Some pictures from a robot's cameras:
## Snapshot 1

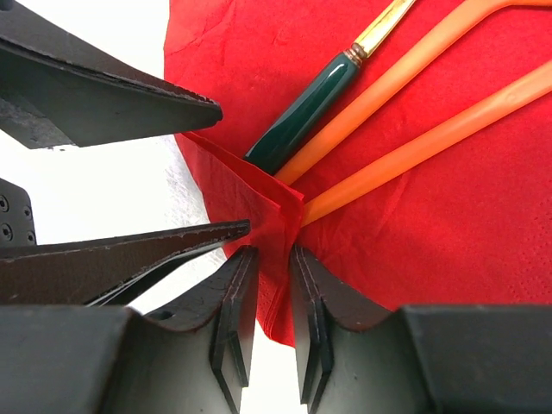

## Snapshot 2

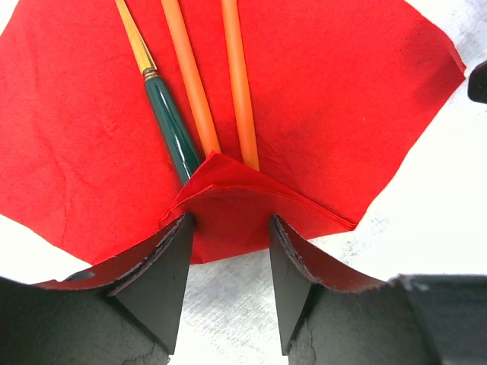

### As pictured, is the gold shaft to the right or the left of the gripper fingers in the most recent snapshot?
left

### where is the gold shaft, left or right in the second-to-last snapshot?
right

